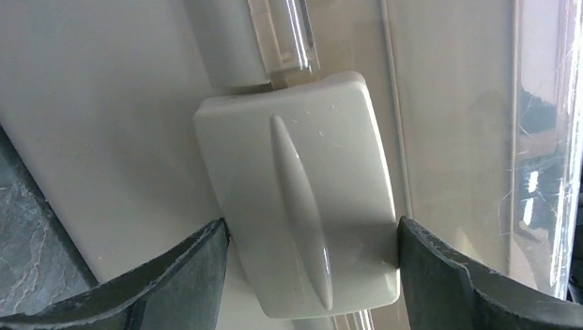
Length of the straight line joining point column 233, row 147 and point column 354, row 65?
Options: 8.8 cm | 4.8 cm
4.8 cm
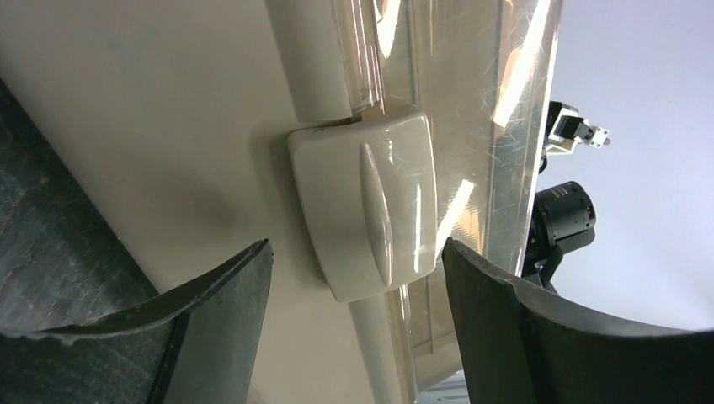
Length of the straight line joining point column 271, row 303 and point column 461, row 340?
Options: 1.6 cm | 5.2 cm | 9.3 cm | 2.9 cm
9.3 cm
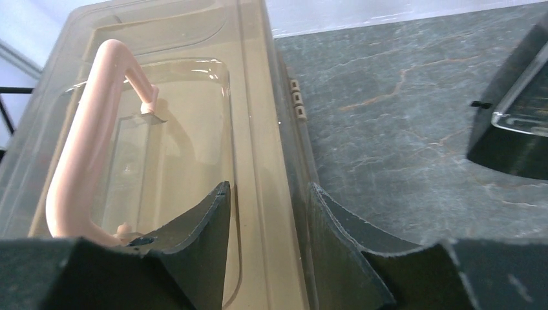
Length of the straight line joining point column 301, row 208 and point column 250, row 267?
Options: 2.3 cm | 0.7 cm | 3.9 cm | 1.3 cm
3.9 cm
